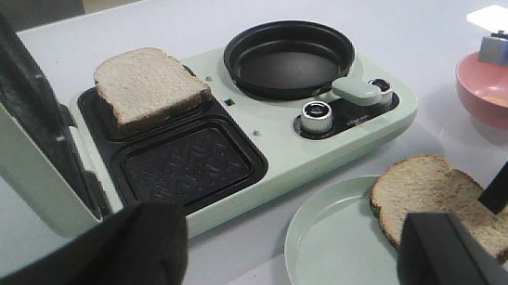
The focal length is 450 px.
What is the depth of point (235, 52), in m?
0.595
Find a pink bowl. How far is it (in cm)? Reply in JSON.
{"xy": [489, 89], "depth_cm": 60.8}
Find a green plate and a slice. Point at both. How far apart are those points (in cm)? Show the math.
Green plate: pixel (341, 259), depth ~ 43.0 cm
Slice: pixel (145, 84), depth ~ 53.6 cm
Gap in the image plane ~ 28.2 cm
Depth gap = 53.6 - 43.0 = 10.6 cm
Straight-line distance = sqrt(gap in the image plane**2 + depth gap**2) = sqrt(28.2**2 + 10.6**2) = 30.1 cm
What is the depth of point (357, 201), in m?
0.483
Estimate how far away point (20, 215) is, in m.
0.488
